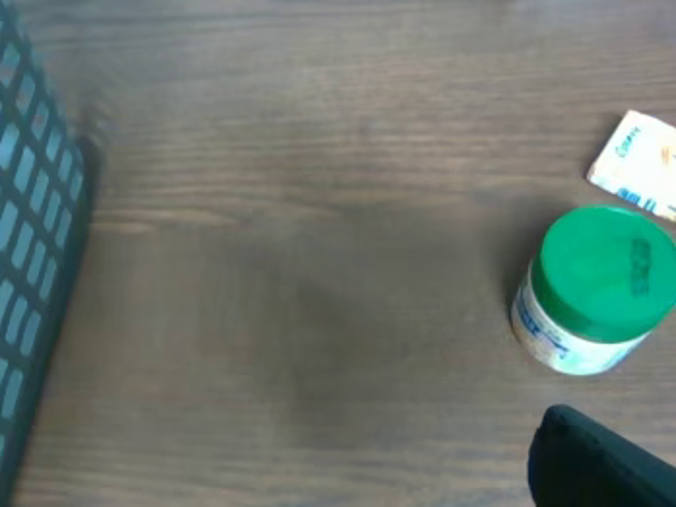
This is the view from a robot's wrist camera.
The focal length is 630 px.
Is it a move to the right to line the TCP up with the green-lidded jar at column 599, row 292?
Yep.
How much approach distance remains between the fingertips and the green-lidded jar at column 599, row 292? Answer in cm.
18.0 cm.
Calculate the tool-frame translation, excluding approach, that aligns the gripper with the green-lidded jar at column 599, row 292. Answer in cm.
Right: 16.2 cm, down: 9.1 cm.
